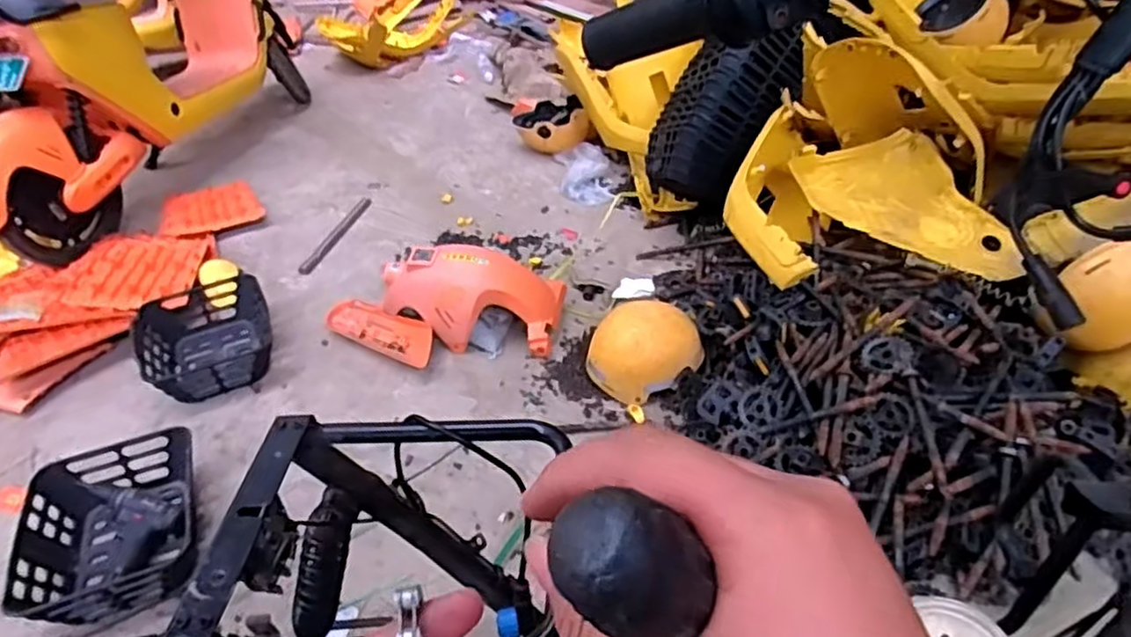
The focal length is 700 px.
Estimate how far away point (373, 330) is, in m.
1.72
